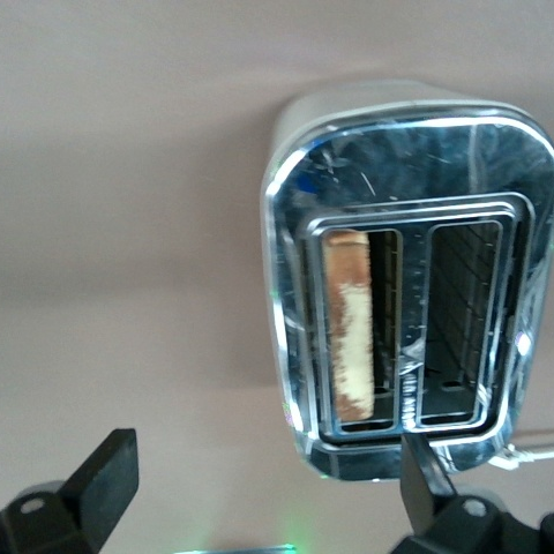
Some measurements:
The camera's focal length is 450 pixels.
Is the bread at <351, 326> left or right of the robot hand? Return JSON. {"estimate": "right"}
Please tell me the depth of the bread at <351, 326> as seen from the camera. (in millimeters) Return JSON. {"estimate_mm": 249}
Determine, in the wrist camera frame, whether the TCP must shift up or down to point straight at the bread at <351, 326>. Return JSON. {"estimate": "up"}
